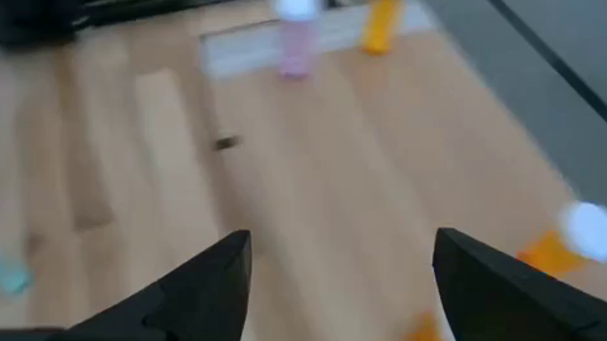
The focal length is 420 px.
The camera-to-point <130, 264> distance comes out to 37.6 centimetres.
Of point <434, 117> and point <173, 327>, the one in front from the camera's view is point <173, 327>.
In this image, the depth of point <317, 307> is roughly 22.1 centimetres.
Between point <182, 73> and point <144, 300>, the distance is 47.8 centimetres.
